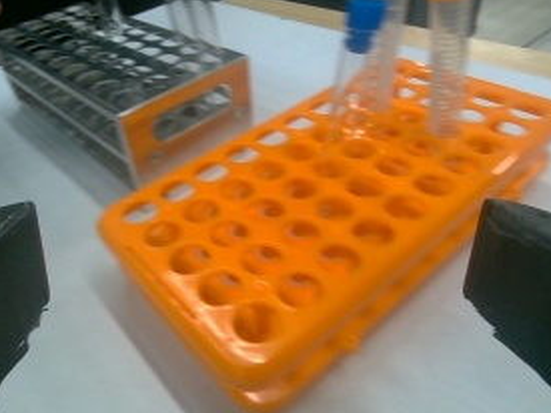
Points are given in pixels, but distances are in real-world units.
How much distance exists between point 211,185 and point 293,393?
0.354ft

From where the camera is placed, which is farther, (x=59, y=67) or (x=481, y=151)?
(x=59, y=67)

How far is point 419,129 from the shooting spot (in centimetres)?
25.4

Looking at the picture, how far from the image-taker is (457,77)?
0.23 meters

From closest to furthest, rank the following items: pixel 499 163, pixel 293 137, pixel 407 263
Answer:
pixel 407 263 → pixel 499 163 → pixel 293 137

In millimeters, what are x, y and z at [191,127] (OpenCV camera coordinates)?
(-56, -52, 283)

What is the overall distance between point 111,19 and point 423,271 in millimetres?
327

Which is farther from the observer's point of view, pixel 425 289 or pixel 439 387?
pixel 425 289

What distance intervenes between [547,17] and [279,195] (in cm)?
267.4

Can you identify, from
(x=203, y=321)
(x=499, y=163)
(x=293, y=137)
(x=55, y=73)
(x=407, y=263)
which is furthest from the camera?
(x=55, y=73)

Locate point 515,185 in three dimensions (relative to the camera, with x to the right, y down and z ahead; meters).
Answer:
(0.130, -0.011, 0.255)

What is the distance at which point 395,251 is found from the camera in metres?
0.19

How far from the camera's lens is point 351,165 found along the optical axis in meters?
0.23

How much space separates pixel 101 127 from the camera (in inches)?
10.77

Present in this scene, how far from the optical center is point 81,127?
0.988 feet

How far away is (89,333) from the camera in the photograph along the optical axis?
216mm

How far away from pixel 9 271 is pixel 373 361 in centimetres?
16.9

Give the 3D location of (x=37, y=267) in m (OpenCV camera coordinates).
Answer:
(-0.047, 0.012, 0.080)

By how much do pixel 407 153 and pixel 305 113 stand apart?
0.07m

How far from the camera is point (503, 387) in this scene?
0.19 meters

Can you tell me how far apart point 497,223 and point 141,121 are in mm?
212

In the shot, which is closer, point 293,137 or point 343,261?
point 343,261

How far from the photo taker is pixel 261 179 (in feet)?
0.78
